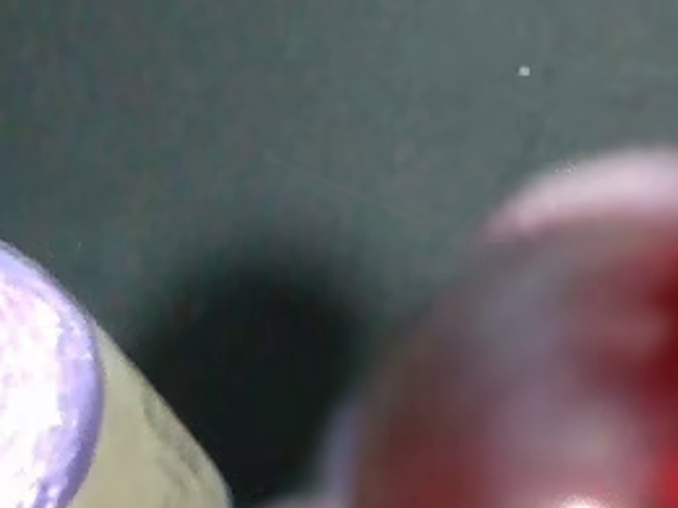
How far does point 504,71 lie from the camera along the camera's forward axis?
1.324ft

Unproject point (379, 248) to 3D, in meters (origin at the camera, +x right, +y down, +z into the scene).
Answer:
(0.010, -0.001, 0.387)

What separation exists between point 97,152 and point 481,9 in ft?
0.349

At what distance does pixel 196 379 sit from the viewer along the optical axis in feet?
1.248

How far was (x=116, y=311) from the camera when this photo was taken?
393 mm

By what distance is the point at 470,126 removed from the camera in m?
0.398

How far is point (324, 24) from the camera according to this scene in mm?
421

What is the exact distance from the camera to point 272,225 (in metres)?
0.396

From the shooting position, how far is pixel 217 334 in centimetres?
38.5

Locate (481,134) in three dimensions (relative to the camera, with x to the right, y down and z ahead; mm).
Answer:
(36, -30, 396)

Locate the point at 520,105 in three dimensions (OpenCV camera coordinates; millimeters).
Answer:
(46, -38, 398)

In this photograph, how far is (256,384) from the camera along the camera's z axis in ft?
1.236

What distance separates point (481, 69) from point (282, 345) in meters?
0.089

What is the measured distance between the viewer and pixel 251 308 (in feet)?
1.267
